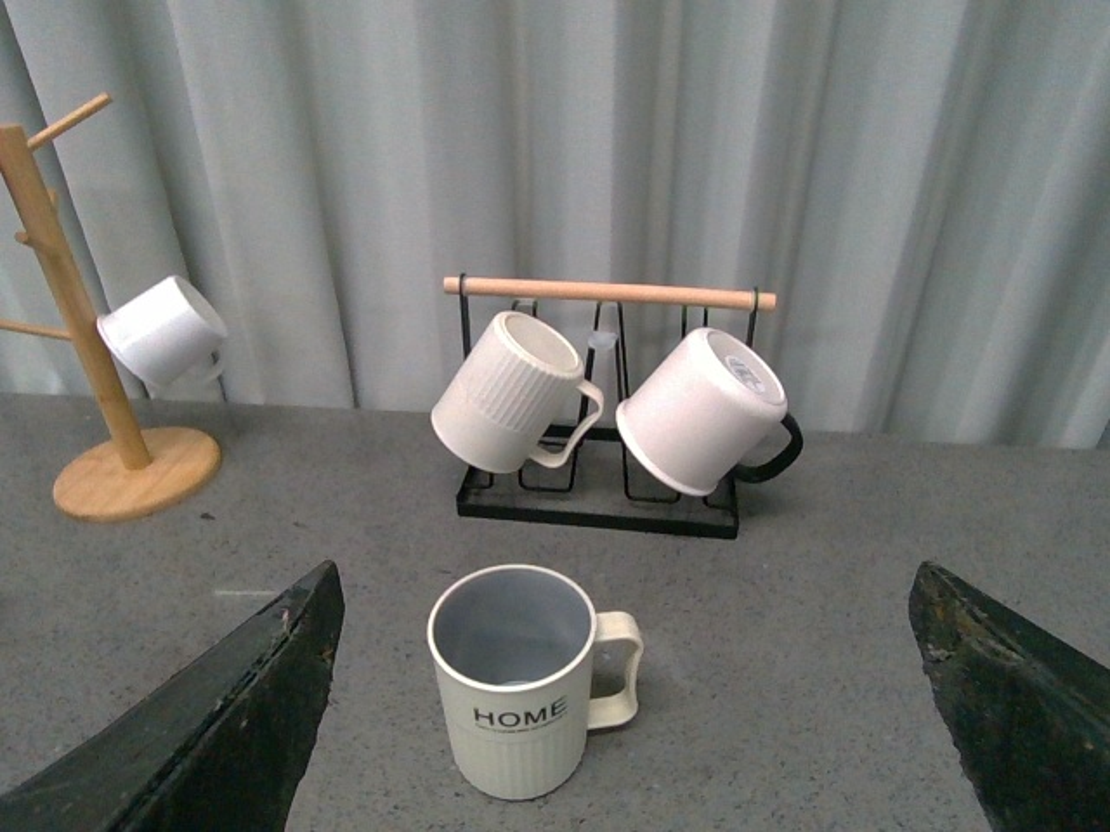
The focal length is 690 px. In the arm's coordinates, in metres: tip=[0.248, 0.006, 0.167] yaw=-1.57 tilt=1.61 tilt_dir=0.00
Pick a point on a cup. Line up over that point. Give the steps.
Cup: at (514, 633)
Where the gripper would land: below the picture
Offset right in the picture ≈ -0.040 m
Offset up in the picture ≈ 0.219 m
Picture right, in the arm's axes = (cos(yaw), sin(yaw)) = (cos(-1.57), sin(-1.57)) = (0.001, -1.000)
Picture up, in the arm's axes = (-sin(yaw), cos(yaw)) = (1.000, 0.001)
Move = offset right × picture right + offset up × picture up = -0.040 × (0.001, -1.000) + 0.219 × (1.000, 0.001) = (0.219, 0.040) m
Goal = tip + move = (0.248, 0.006) + (0.219, 0.040) = (0.467, 0.046) m
Length of the move = √(0.219² + 0.040²) = 0.223 m
Lined up already (within 0.02 m)? 0.223 ≥ 0.02, so no
